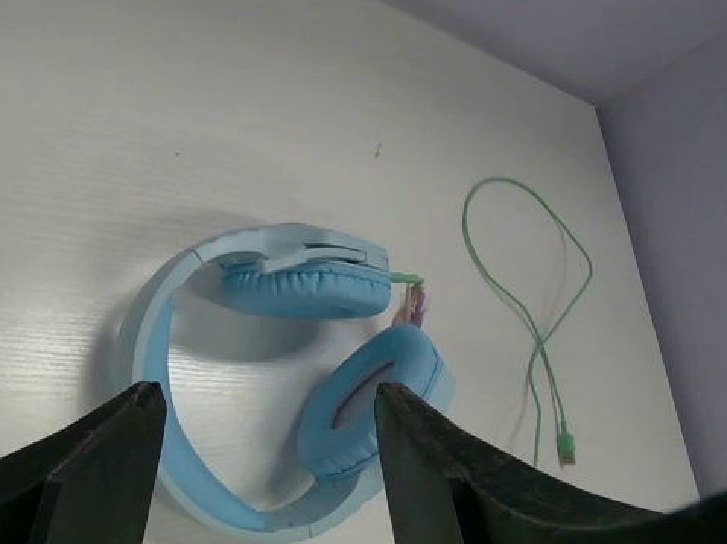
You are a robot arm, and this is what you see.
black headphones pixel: No black headphones visible.
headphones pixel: (301, 287)
